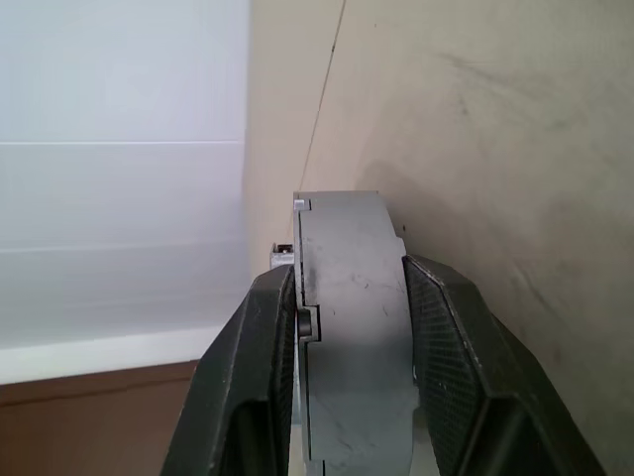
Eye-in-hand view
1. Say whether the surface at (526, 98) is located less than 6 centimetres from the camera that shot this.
No.
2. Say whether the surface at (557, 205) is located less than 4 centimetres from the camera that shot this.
No.
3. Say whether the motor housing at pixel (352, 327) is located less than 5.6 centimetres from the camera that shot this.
No.
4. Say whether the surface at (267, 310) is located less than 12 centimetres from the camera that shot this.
Yes.
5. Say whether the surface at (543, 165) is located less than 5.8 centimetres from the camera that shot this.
No.
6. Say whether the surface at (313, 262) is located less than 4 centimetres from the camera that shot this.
No.
